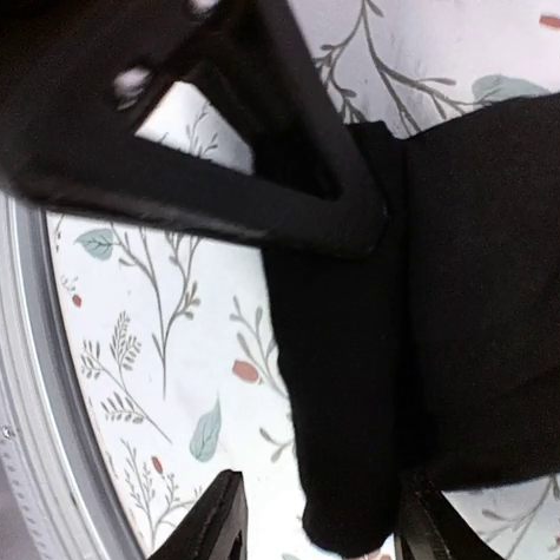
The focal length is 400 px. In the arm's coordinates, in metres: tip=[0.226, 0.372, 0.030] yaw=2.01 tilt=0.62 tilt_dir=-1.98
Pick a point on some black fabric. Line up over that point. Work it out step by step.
Black fabric: at (507, 342)
Where the gripper would land: (353, 450)
Offset right in the picture ≈ 0.043 m
Offset up in the picture ≈ 0.036 m
Picture right, in the arm's axes = (cos(yaw), sin(yaw)) = (cos(2.01), sin(2.01)) = (-0.425, 0.905)
Picture up, in the arm's axes = (-sin(yaw), cos(yaw)) = (-0.905, -0.425)
Move = offset right * picture right + offset up * picture up = 0.043 * (-0.425, 0.905) + 0.036 * (-0.905, -0.425) = (-0.051, 0.024) m
New position = tip + move = (0.226, 0.372) + (-0.051, 0.024) = (0.175, 0.396) m
Distance to move = sqrt((-0.051)^2 + 0.024^2) = 0.056 m
Already lined up (within 0.02 m)? 0.056 >= 0.02, so no
